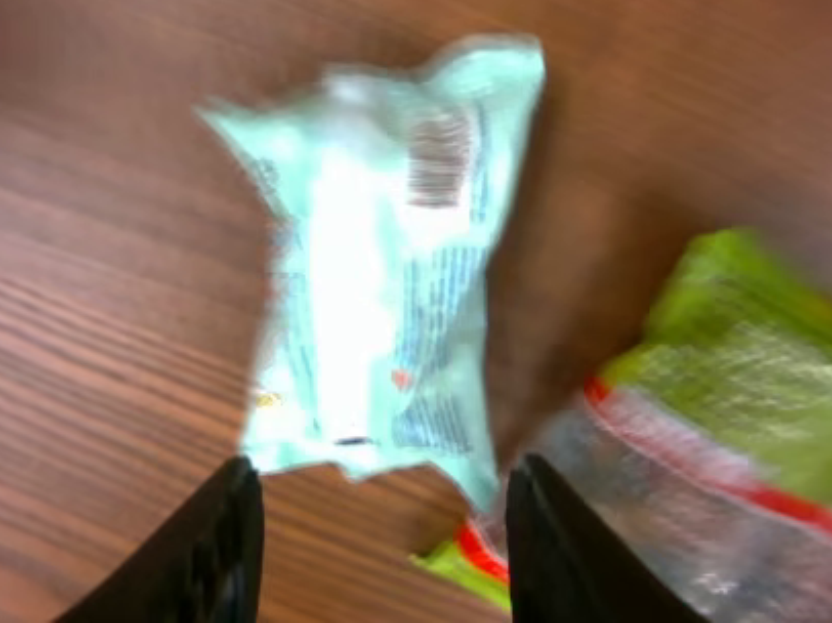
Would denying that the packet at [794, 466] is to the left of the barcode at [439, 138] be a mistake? No
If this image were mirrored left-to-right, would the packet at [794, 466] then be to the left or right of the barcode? Left
